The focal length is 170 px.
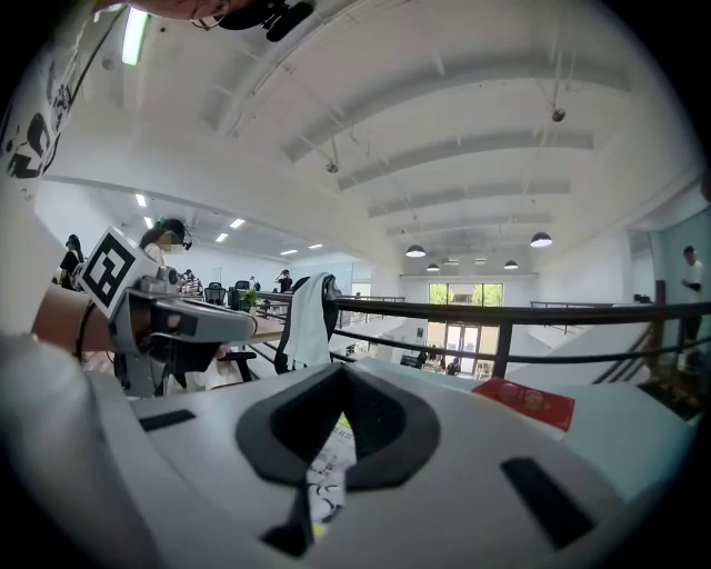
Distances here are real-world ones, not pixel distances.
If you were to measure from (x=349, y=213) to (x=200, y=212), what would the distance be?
14.323 feet

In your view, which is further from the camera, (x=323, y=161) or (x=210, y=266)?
(x=210, y=266)

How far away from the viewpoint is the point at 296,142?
2.40 metres

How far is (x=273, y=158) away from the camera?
8.416ft

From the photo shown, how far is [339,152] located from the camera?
2.70m

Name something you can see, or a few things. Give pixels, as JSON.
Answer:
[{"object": "book", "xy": [324, 480]}]

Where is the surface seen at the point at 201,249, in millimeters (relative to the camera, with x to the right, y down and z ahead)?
(-4688, -1077, 4296)

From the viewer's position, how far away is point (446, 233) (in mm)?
5028

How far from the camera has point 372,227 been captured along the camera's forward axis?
205.85 inches

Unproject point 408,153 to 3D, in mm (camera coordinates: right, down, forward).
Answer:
(1149, -2511, 2694)

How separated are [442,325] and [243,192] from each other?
23.562 feet

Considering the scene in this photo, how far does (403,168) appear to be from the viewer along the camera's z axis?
9.362ft

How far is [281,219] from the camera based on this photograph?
293.7 centimetres

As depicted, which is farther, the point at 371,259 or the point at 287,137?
the point at 371,259

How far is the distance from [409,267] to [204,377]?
261.28 inches

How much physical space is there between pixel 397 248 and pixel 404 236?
971 mm

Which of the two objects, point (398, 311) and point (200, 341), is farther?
point (398, 311)

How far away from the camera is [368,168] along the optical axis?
316.2 centimetres
